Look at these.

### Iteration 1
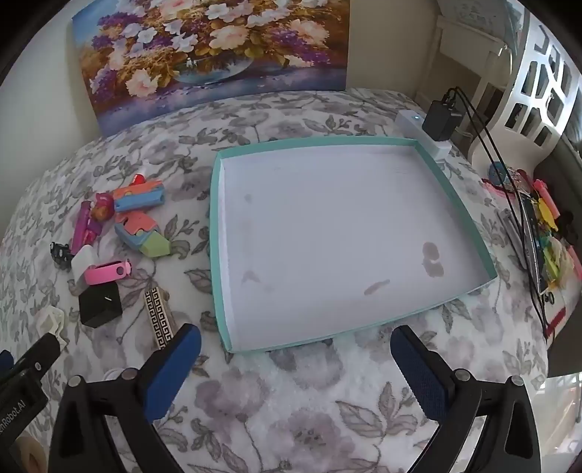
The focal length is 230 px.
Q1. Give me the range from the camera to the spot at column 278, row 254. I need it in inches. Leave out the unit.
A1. 8.7

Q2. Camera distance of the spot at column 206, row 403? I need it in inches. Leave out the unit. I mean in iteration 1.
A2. 5.8

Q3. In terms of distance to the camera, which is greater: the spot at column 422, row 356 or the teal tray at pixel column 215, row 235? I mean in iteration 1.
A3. teal tray at pixel column 215, row 235


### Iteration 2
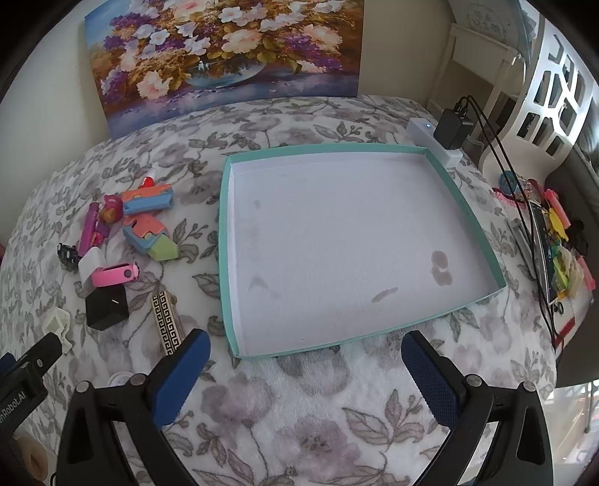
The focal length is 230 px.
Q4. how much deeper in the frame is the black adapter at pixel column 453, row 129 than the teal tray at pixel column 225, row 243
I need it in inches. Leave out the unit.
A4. 2.1

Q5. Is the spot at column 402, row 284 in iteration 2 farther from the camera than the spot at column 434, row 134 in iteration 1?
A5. No

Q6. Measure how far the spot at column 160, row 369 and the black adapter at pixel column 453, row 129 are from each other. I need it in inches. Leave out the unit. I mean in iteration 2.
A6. 16.8

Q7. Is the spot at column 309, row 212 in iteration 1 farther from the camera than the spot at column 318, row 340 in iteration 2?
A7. Yes

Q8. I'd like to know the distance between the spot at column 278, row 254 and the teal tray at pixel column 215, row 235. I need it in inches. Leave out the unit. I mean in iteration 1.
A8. 2.5

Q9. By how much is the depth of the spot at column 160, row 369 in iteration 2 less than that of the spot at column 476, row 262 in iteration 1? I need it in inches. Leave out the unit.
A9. 5.6

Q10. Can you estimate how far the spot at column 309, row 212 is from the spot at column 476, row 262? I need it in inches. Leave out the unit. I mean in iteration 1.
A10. 8.5

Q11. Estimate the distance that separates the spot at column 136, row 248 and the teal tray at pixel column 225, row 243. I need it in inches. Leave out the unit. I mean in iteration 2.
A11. 4.8

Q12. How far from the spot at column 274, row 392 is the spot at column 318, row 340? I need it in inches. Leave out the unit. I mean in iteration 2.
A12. 2.3

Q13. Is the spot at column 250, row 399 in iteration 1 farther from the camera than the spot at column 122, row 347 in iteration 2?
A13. No

